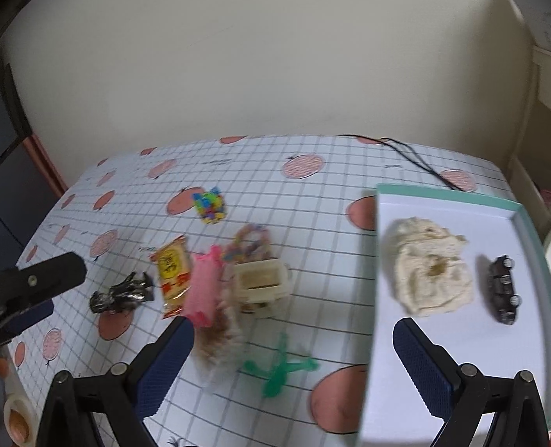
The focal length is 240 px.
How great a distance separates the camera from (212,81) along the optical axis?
49.0 cm

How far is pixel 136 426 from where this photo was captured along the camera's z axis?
1.45 inches

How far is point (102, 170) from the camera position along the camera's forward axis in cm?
63.7

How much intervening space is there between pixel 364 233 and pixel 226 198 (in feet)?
0.673

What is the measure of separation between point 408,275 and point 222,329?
17.3 centimetres

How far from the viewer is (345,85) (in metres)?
0.414

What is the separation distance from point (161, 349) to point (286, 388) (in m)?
0.141

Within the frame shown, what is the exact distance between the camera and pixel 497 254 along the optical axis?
0.639 ft

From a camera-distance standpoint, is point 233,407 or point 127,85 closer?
point 233,407

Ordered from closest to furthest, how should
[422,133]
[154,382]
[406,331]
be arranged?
[154,382]
[406,331]
[422,133]

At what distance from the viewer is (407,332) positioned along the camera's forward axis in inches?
3.22

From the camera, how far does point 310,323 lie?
205mm

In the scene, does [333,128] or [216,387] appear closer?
[216,387]

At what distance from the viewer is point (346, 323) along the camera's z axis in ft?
0.650

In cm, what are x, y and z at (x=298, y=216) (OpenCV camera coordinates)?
(2.9, -0.9, 30.3)

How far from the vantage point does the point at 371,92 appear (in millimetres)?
405

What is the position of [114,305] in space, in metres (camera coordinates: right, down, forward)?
(-0.201, 0.094, 0.235)

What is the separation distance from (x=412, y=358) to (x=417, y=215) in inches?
9.11

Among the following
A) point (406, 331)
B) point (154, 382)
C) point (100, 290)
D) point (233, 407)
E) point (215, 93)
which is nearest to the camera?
point (154, 382)

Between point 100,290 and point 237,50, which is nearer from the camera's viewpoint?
point 100,290

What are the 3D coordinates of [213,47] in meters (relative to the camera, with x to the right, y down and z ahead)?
(-0.144, -0.399, 0.423)

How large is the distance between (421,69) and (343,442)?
560mm

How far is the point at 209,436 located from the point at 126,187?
0.524m
